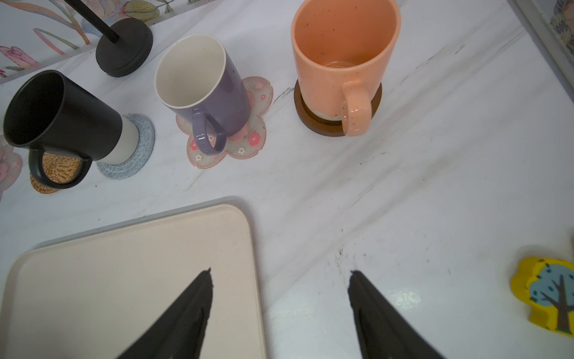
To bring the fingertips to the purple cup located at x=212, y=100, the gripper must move 6.6 centimeters to the left, 5.4 centimeters up and 15.3 centimeters forward.
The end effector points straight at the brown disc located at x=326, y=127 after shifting 6.1 centimeters to the right and 1.9 centimeters up.
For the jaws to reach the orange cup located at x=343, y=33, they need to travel 7.4 centimeters to the right, 11.3 centimeters up and 19.6 centimeters forward.
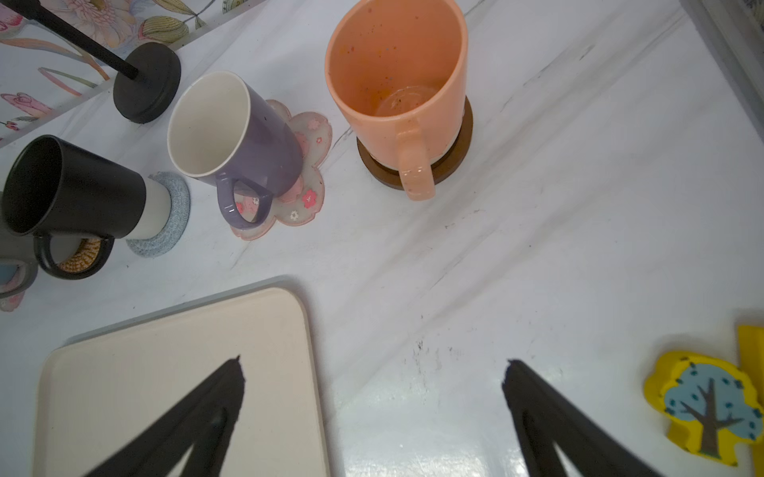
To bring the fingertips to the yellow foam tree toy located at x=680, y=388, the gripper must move 19.0 centimeters to the right, 7.0 centimeters down and 4.0 centimeters forward.
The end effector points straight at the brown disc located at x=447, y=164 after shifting 6.9 centimeters to the right and 2.6 centimeters up.
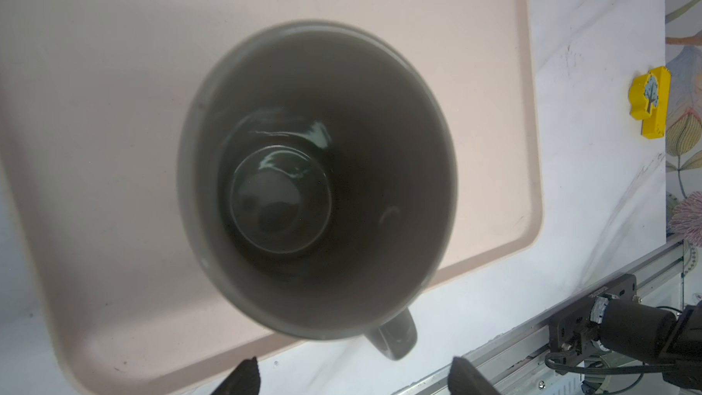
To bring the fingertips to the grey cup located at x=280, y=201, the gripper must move 4.4 centimeters to the left, 2.8 centimeters up and 9.0 centimeters forward.
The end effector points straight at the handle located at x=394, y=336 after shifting 1.6 centimeters to the right and 0.6 centimeters up.
